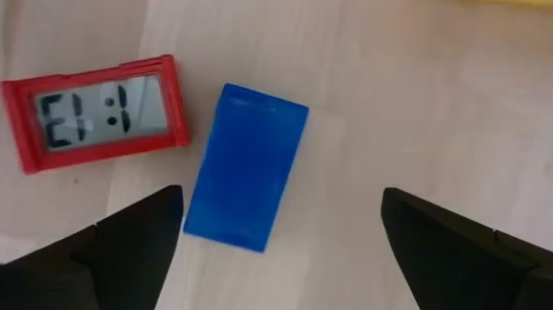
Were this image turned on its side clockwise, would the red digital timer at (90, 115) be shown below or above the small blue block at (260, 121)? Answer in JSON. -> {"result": "above"}
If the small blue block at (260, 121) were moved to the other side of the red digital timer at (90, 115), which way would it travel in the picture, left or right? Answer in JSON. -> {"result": "left"}
